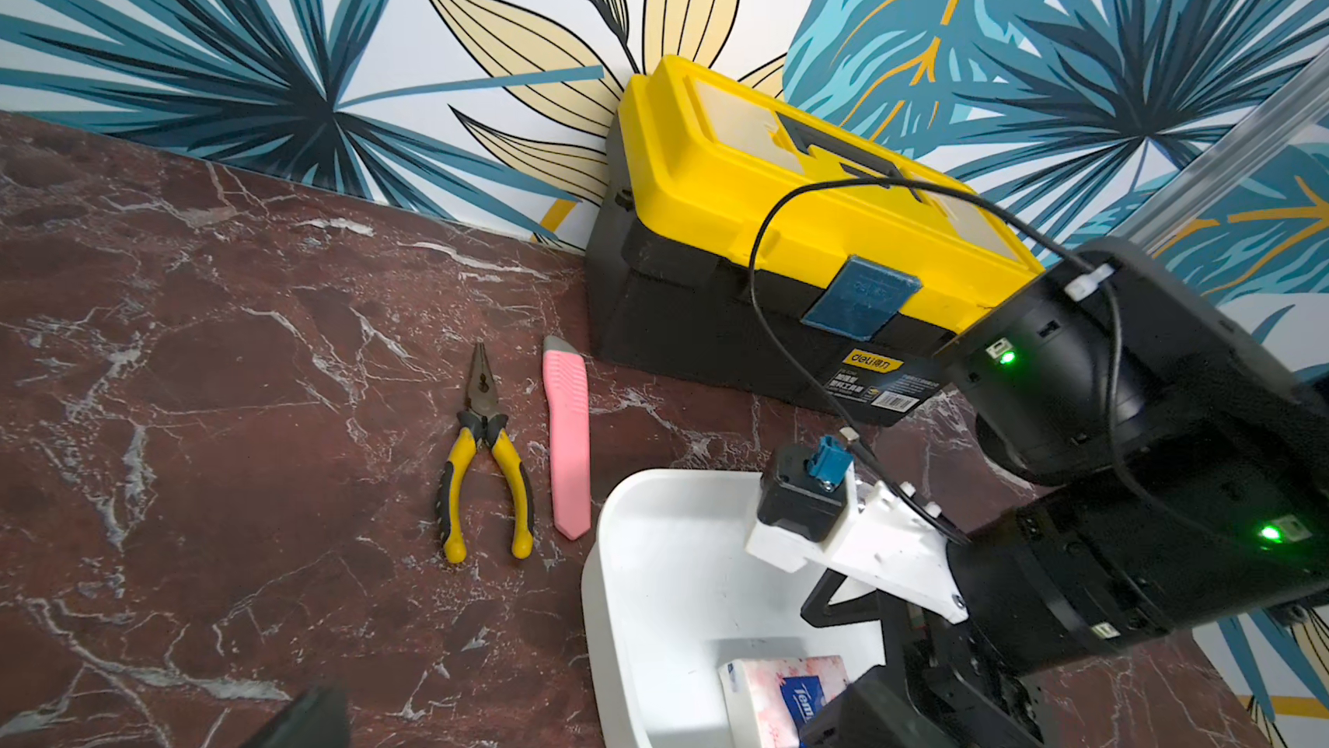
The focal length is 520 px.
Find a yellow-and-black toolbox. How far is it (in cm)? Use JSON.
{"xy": [890, 265], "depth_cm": 37.1}
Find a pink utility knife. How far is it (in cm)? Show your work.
Position in the image: (563, 368)
Edge pixels: (562, 339), (576, 538)
Size in pixels = √((576 − 562)² + (538 − 339)²) = 199 px
Actual size ≈ 15.1 cm
Depth = focal length × actual size ÷ size in pixels = 520 × 15.1 ÷ 199 = 39.5 cm
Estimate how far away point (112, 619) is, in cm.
23.2
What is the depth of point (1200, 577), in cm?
17.6
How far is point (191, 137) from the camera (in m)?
0.425
